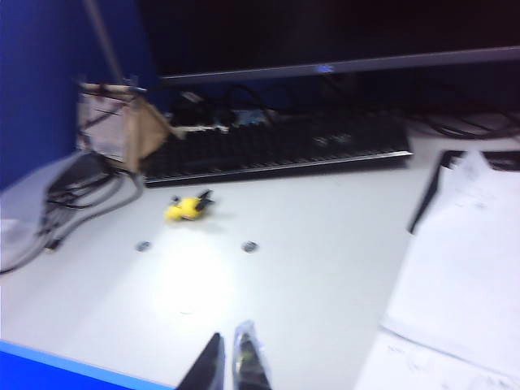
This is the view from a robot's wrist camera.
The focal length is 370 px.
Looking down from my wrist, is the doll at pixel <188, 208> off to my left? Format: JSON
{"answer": true}
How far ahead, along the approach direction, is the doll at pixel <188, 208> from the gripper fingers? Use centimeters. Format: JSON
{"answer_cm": 36.6}
